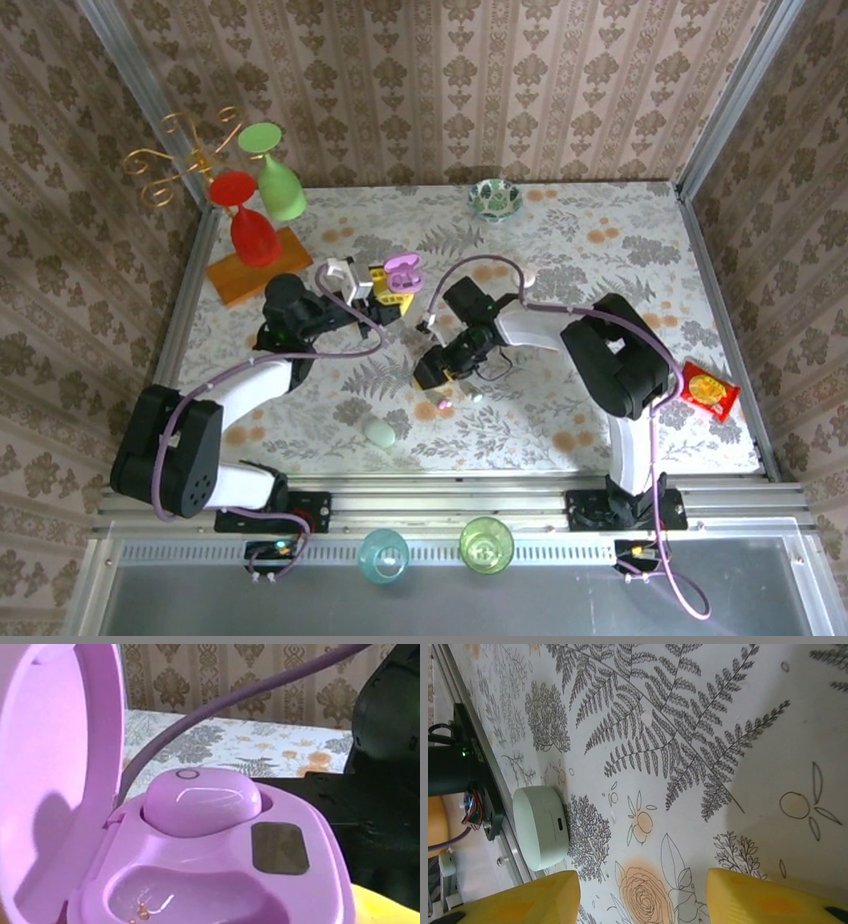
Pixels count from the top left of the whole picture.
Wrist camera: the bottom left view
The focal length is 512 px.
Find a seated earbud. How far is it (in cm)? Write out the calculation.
Location: (201, 800)
Edges: (144, 802), (260, 802)
Apparent size = 260 − 144 = 116 px
True size ≈ 2.0 cm
Depth = focal length × true size / apparent size = 512 × 2.0 / 116 = 8.8 cm
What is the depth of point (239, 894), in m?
0.072
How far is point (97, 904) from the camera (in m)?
0.066
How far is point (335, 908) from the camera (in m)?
0.065
